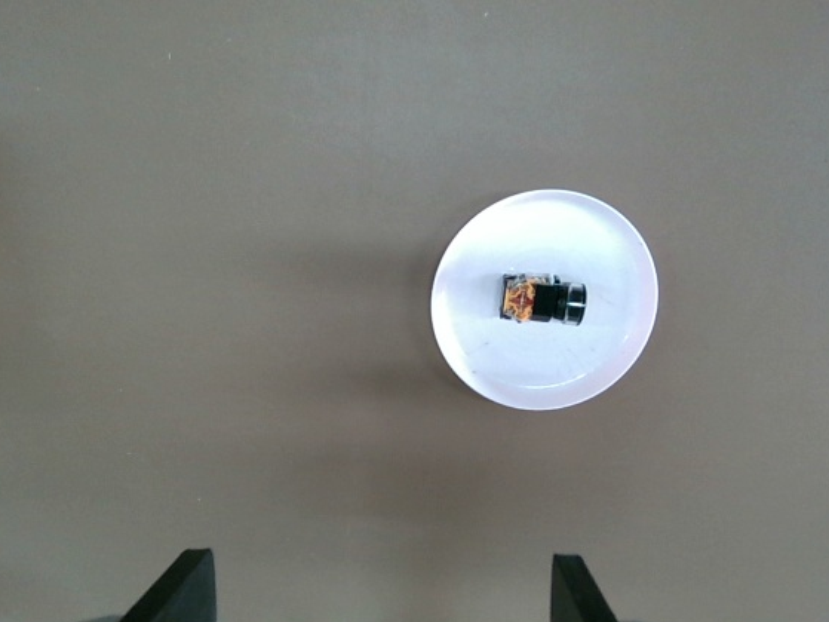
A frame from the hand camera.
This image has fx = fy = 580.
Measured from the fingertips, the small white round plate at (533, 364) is 36.1 centimeters away.
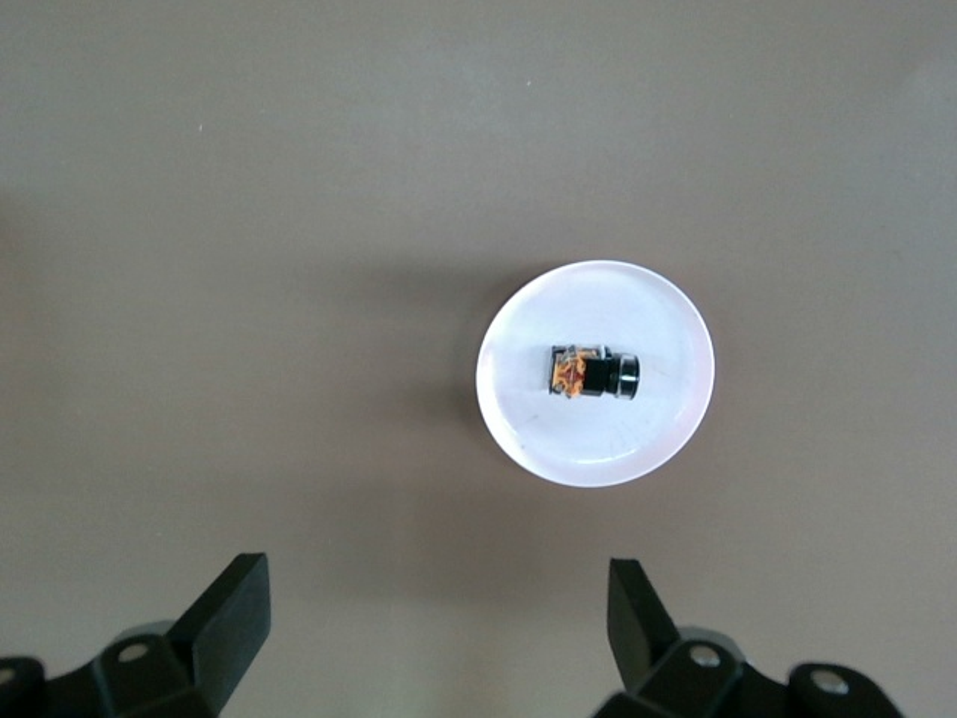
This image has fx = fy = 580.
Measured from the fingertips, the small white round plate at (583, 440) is 33.4 centimeters away.
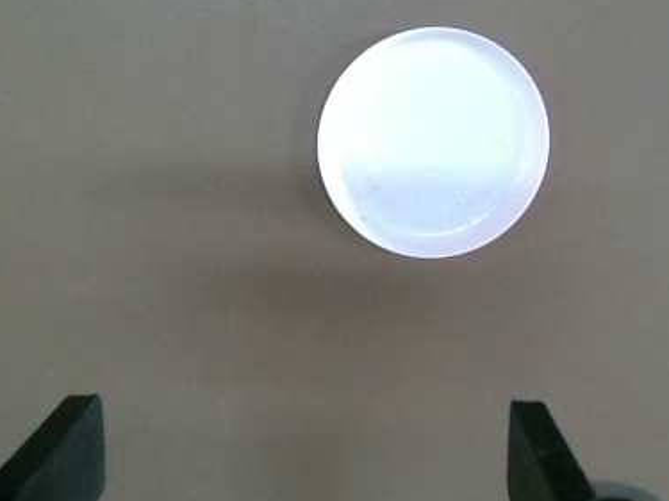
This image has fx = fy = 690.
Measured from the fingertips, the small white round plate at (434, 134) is 41.3 centimeters away.
